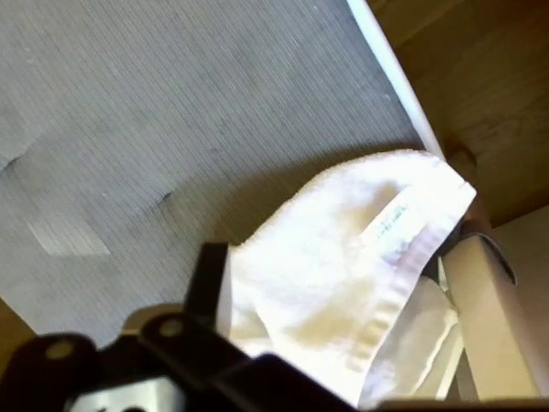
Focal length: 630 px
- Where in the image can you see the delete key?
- No delete key in this image.
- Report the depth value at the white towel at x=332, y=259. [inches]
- ~16.5 inches.
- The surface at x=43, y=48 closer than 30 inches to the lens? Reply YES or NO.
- YES.
